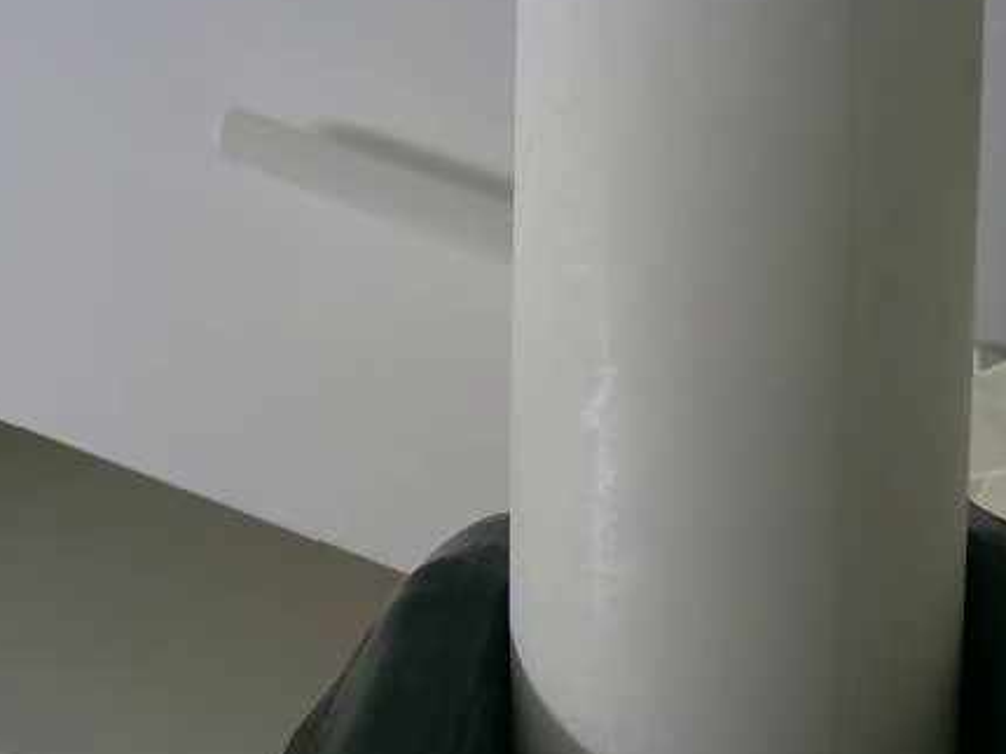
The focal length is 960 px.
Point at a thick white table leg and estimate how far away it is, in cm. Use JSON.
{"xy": [745, 172], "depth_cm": 6.0}
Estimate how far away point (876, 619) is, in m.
0.061
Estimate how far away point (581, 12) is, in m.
0.065
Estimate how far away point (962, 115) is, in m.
0.065
